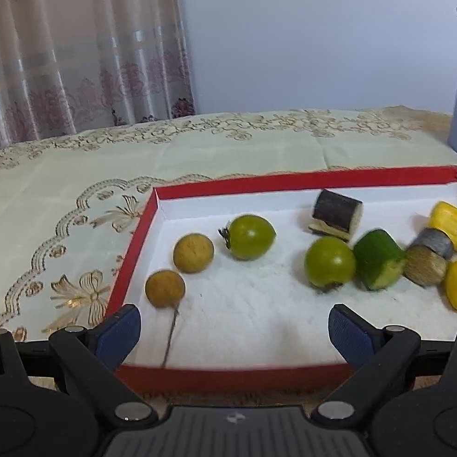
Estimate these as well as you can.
I'm curious how wide the green tomato at [250, 237] is. (in cm)
3.5 centimeters
Judging from the image, how far is the red-rimmed white tray at [252, 324] from the green tomato at [250, 237]? (in cm)
6.5 centimeters
